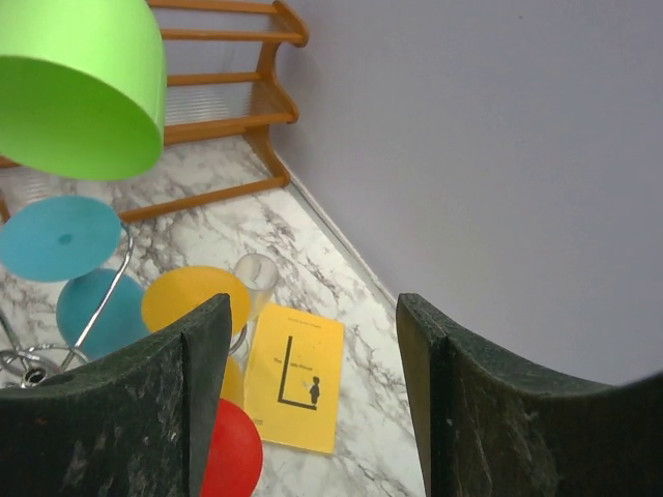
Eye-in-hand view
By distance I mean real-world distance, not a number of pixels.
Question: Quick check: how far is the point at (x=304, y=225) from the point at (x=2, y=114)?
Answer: Approximately 0.676 metres

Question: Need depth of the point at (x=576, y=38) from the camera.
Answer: Approximately 0.462 metres

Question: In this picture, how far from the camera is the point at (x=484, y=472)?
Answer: Approximately 0.073 metres

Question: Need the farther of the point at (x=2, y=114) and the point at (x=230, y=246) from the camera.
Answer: The point at (x=230, y=246)

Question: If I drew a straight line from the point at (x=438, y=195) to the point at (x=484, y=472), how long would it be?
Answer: Approximately 0.627 metres

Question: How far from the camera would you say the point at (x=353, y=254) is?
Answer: Approximately 0.845 metres

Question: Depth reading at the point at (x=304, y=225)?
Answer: Approximately 0.842 metres

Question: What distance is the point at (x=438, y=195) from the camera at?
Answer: Approximately 0.668 metres

